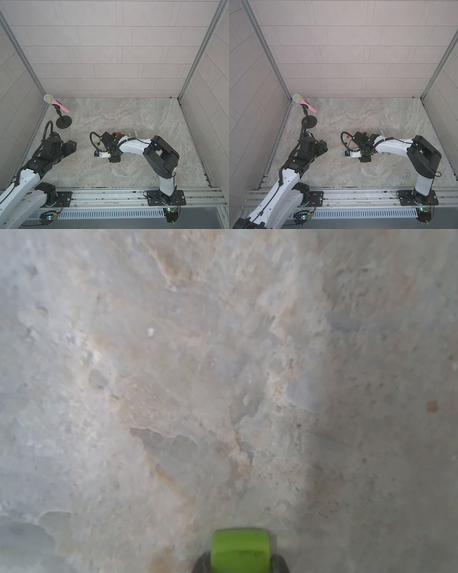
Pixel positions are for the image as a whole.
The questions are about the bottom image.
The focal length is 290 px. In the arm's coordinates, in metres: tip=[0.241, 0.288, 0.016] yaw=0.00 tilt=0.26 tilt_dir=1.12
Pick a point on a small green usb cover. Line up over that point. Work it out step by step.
Small green usb cover: at (241, 545)
Going straight down, the gripper lands at: (239, 569)
Gap right in the picture ≈ 0.000 m
Gap up in the picture ≈ 0.012 m
Picture right, in the arm's axes = (cos(yaw), sin(yaw)) = (cos(0.00), sin(0.00)) = (1.000, 0.000)
Picture up, in the arm's axes = (-sin(yaw), cos(yaw)) = (0.000, 1.000)
Move = gap right · picture right + gap up · picture up = 0.000 · (1.000, 0.000) + 0.012 · (0.000, 1.000) = (0.000, 0.012) m
New position = tip + move = (0.241, 0.288) + (0.000, 0.012) = (0.241, 0.300) m
Distance to move = √(0.000² + 0.012²) = 0.012 m
Lined up to begin with (within 0.02 m)? 0.012 < 0.02, so yes
